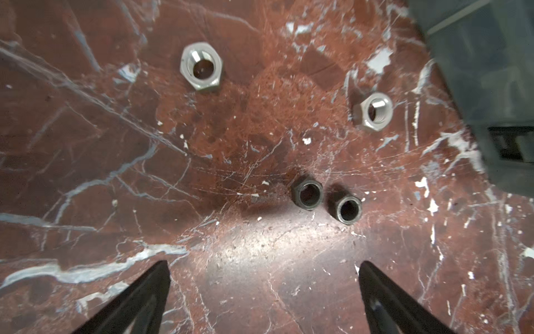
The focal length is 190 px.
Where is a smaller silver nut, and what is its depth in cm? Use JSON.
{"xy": [373, 112], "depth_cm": 14.3}
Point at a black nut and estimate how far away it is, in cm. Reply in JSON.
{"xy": [306, 189], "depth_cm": 14.0}
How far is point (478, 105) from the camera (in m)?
0.14
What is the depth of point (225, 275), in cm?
14.2
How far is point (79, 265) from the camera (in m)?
0.13
